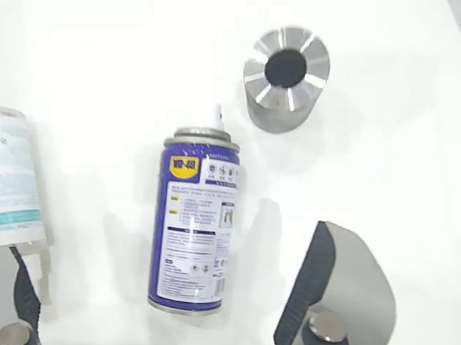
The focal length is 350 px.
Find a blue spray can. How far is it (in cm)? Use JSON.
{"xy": [199, 161], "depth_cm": 18.0}
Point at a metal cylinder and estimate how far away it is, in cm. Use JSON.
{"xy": [285, 72], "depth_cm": 15.8}
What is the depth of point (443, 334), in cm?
19.7
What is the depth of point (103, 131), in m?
0.235
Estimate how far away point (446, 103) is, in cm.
18.6
